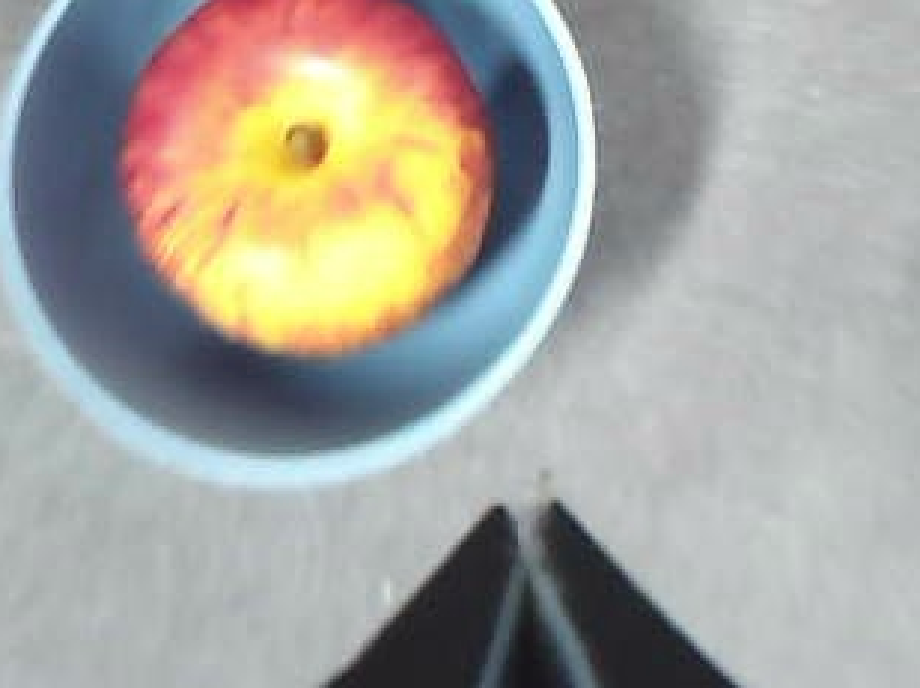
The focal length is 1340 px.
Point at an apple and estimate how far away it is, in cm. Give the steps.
Pixel: (308, 165)
Edges: (176, 29), (441, 294)
Apparent size = √((441 − 176)² + (294 − 29)²) = 375 px
Actual size ≈ 7.4 cm
Depth = focal length × actual size / apparent size = 1340 × 7.4 / 375 = 26.4 cm
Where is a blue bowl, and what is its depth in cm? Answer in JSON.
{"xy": [215, 409], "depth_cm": 28.1}
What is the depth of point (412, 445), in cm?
25.1
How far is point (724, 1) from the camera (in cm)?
31.5
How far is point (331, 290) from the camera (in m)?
0.258
